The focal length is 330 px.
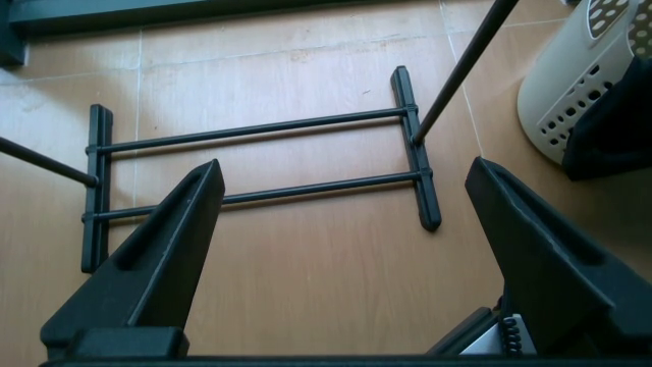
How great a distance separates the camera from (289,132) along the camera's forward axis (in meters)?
0.824

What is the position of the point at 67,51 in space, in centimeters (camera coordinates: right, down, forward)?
(-69.9, -36.5, 90.7)

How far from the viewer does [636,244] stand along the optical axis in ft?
2.401

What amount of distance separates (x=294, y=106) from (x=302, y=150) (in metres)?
0.128

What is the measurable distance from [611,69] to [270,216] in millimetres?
679

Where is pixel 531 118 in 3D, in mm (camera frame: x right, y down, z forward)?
(480, -150, 753)

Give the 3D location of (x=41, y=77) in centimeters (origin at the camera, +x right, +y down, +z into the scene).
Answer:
(-75.9, -28.7, 89.2)

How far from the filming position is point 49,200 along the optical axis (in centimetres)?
83.4

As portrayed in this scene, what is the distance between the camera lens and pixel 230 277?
0.758 m

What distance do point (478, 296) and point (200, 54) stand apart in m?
0.925

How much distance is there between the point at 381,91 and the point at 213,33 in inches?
19.51

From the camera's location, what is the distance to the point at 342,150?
2.715ft

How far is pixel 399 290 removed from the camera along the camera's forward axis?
0.730 metres

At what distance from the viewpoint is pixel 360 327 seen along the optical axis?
2.343 ft

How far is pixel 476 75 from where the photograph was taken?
0.875 m

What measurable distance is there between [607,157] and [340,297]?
0.550 m

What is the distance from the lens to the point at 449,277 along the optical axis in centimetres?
73.1

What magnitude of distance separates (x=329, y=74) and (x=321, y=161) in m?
0.251
